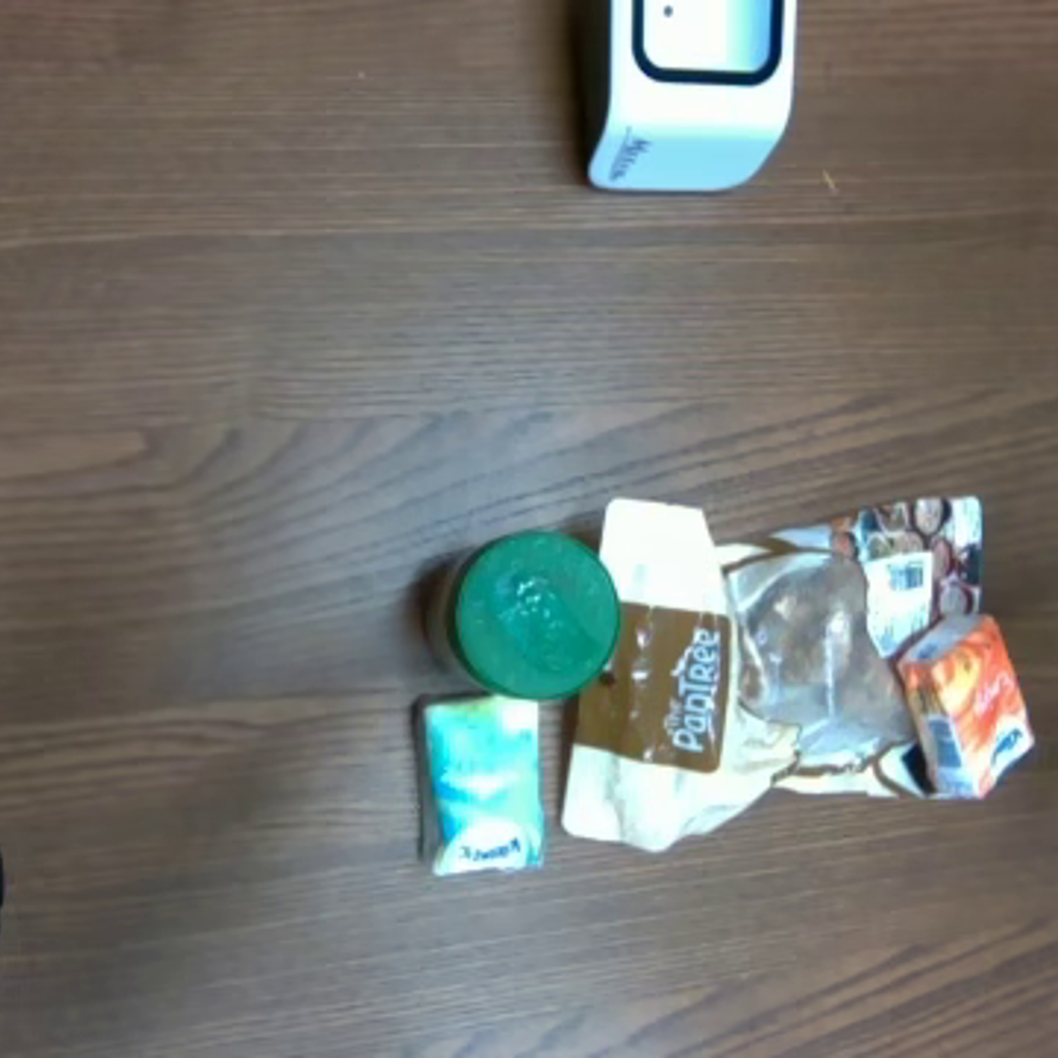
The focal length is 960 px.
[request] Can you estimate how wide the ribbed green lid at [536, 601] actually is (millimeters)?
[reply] 65 mm
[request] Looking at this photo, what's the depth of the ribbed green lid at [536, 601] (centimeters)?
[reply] 36.9 cm
